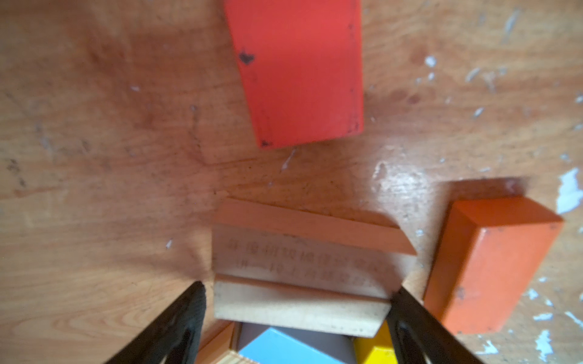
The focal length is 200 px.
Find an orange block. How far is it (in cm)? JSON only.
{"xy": [501, 234], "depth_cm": 6.9}
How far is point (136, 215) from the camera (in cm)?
8.6
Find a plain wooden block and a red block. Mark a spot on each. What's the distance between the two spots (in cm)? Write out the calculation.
Plain wooden block: at (272, 244), depth: about 7.2 cm
Red block: at (296, 39), depth: about 4.8 cm
Offset in the image plane: about 5.3 cm
Depth offset = 7.2 - 4.8 = 2.4 cm
Straight-line distance = sqrt(offset in the image plane^2 + depth offset^2) = sqrt(5.3^2 + 2.4^2) = 5.8 cm
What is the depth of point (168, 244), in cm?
9.3
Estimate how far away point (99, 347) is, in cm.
13.0
